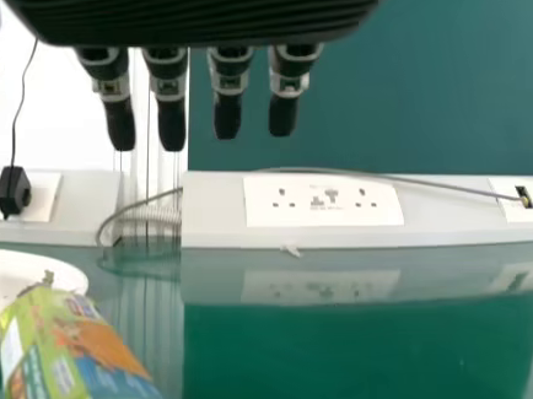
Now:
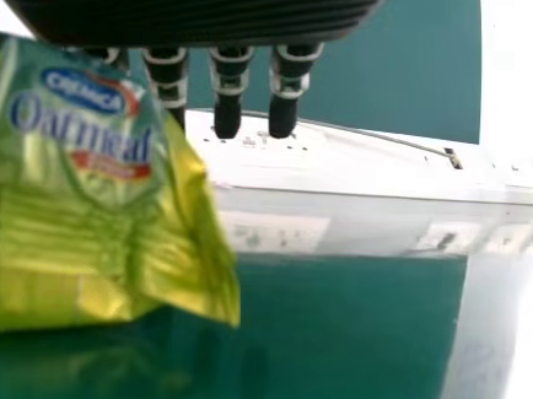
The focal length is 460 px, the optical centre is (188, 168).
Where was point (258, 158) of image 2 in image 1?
[327, 219]
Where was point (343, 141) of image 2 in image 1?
[413, 191]
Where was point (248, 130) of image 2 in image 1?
[316, 189]
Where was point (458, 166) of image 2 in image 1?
[530, 205]
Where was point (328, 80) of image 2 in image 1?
[396, 128]
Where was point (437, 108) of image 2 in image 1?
[509, 143]
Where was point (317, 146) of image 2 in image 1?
[387, 200]
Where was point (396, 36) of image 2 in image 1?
[463, 74]
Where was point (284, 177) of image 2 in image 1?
[354, 236]
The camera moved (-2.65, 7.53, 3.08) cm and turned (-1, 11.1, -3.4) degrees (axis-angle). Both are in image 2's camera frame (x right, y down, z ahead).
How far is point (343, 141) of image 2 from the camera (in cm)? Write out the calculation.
Same point in image 1: (413, 191)
Lens distortion: too large to triangulate
Depth ~ 64.0 cm
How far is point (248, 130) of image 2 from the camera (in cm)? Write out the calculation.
Same point in image 1: (316, 189)
Lens distortion: small
Without the rotation = (316, 189) rotated by (1, -11.1, 3.4) degrees = (223, 185)
Parallax in y = 185 - 130 = 55 px
Pixels from centre = 185 - 168 = 17 px
Depth = (focal length * move down - pixels from centre * move ahead) / parallax = (460 * 7.53 - 17 * 3.08) / 55 = (3463.8 - 52.36) / 55 = 3411.44 / 55 = 62.0 cm
